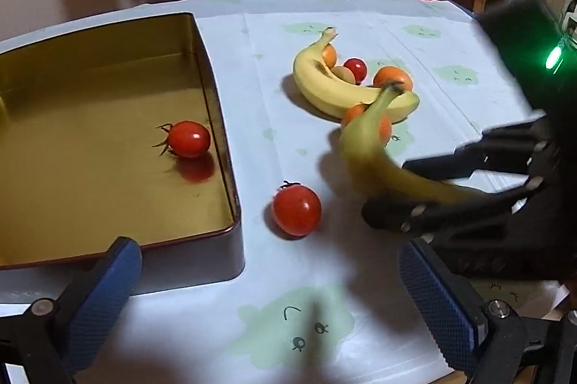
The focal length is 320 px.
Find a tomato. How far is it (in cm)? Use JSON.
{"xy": [296, 207], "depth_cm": 18.2}
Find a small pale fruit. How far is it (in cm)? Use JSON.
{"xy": [340, 71], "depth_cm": 29.3}
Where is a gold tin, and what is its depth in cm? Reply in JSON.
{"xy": [42, 156], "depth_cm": 22.8}
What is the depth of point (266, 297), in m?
0.164
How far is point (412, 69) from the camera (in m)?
0.347
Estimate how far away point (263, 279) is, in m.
0.171
